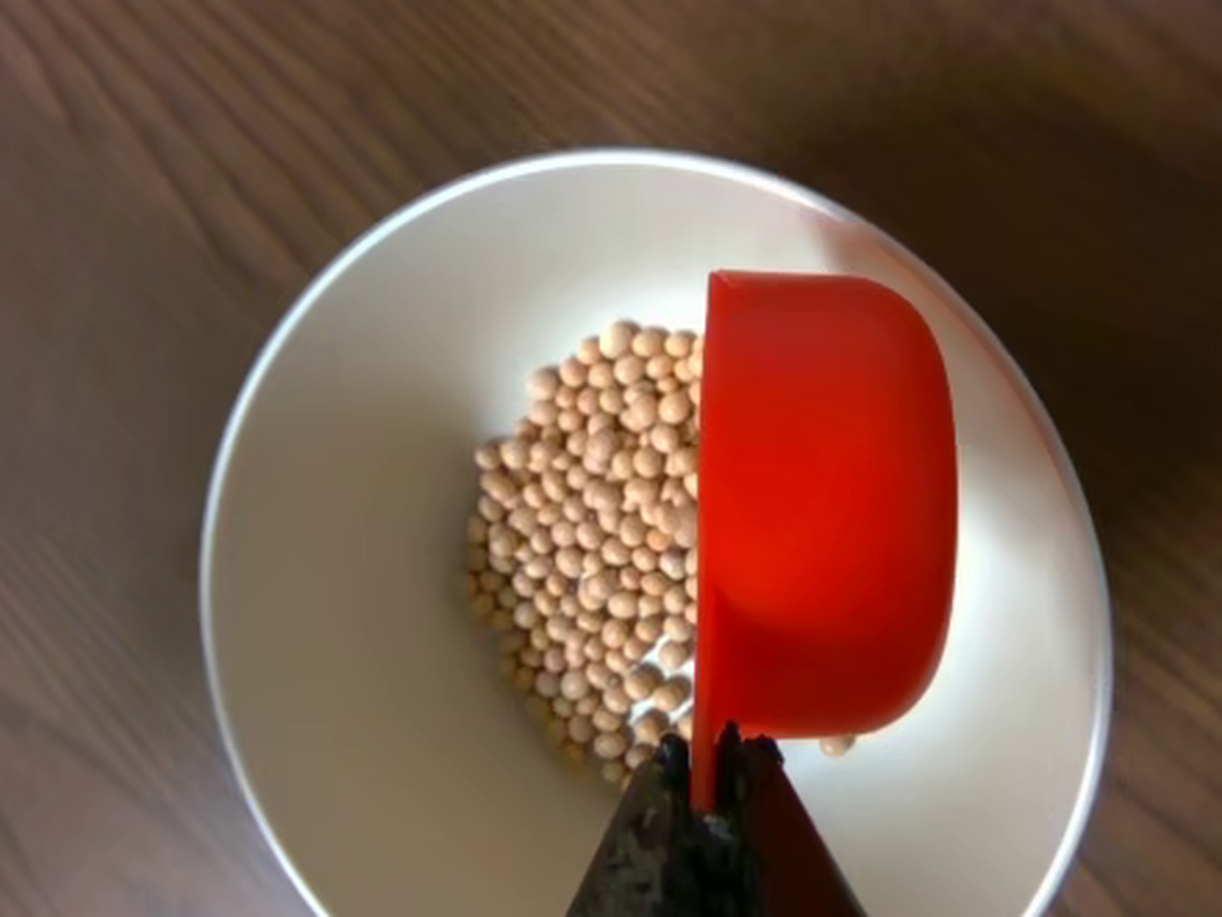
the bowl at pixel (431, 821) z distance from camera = 20.2 cm
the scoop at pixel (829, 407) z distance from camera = 9.9 cm
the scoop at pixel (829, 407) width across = 2.9 cm
